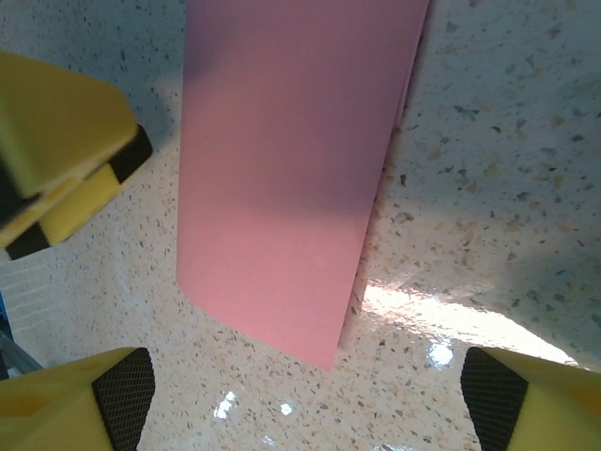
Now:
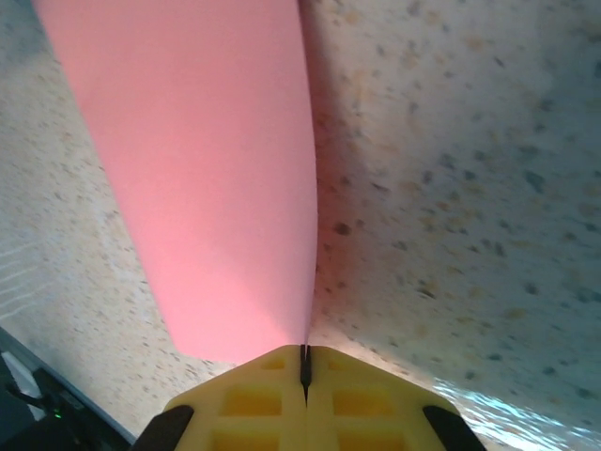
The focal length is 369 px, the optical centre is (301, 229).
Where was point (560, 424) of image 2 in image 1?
out of view
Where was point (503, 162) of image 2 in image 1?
[576, 304]
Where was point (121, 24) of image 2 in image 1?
[261, 138]
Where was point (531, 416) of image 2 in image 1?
out of view
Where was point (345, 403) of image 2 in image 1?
on the gripper
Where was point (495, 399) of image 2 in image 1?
out of view
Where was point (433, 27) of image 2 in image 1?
[535, 211]
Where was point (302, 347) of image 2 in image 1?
on the gripper
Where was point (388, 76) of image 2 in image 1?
[495, 231]
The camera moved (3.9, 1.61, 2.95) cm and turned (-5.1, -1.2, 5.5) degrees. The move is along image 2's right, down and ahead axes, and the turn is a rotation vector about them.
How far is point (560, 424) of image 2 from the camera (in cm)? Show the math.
Same point in image 1: out of view, so can't triangulate
Depth ≈ 7.6 cm
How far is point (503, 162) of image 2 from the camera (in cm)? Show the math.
Same point in image 1: (576, 304)
Lens distortion: small
With the camera's turn undone = (576, 304) rotated by (5.1, 1.2, -5.5) degrees = (590, 244)
Shift in x = 590 − 503 = 87 px
Pixels from centre = 590 − 301 = 289 px
Depth = (focal length × move right − pixels from centre × move ahead) / shift = (369 × 3.9 − 289 × 2.95) / 87 = (1439.1 − 852.55) / 87 = 586.55 / 87 = 6.7 cm
